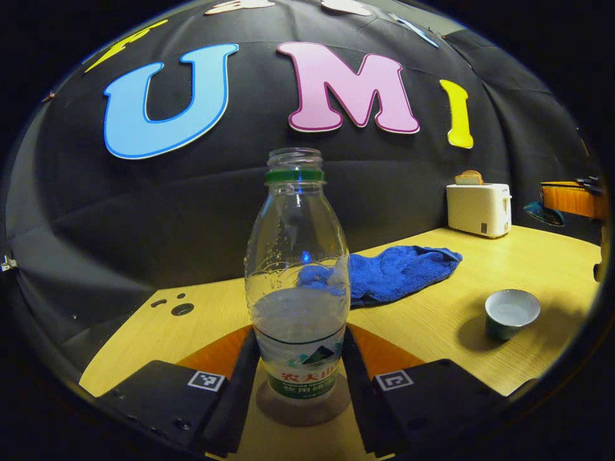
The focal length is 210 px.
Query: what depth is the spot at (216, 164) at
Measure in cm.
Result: 31.1cm
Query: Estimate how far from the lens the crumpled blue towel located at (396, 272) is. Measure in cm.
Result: 33.6cm
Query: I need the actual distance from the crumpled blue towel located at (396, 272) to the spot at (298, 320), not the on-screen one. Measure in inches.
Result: 11.7in
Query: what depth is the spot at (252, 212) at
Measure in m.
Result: 0.365m
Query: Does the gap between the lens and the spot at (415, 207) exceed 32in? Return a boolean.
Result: false
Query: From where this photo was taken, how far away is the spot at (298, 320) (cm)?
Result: 9.1cm
